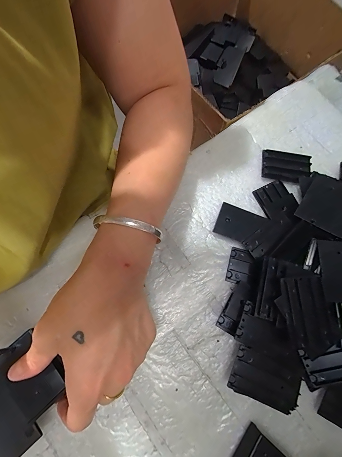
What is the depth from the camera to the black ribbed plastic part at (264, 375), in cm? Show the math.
Edges: (232, 365), (299, 395)
Actual span across the view ~ 6.3 cm
Span in the image = sqrt((299 - 232)**2 + (395 - 365)**2) = 73 px
Focal length ~ 230 px
Distance from the camera = focal length * actual span / span in the image = 230 * 6.3 / 73 = 19.8 cm
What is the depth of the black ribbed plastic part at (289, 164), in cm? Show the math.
Edges: (262, 163), (310, 170)
Actual span across the view ~ 5.6 cm
Span in the image = sqrt((310 - 262)**2 + (170 - 163)**2) = 49 px
Distance from the camera = focal length * actual span / span in the image = 230 * 5.6 / 49 = 26.3 cm
